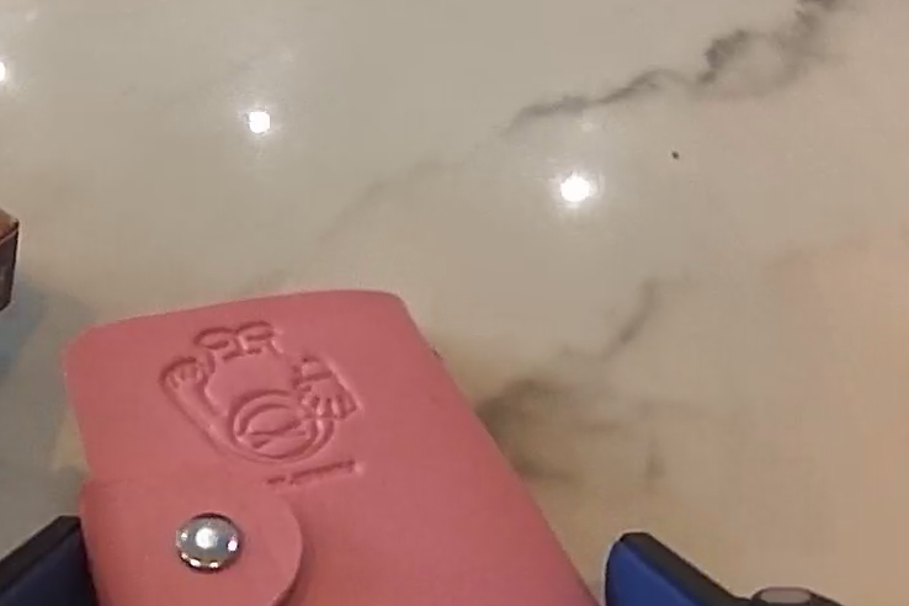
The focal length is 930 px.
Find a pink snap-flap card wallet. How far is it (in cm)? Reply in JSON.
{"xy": [335, 589], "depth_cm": 11.9}
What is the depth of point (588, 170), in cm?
22.1
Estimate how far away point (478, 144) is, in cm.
22.6
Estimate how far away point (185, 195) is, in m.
0.224
